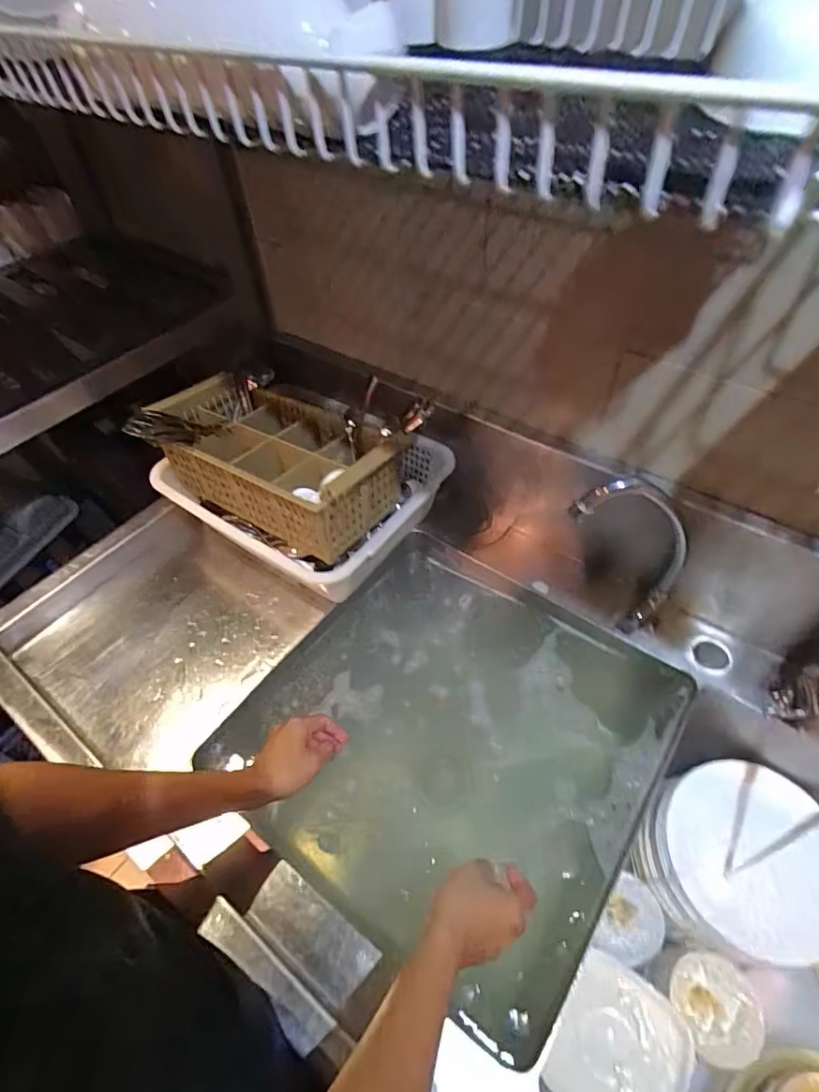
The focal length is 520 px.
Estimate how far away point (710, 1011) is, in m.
0.65
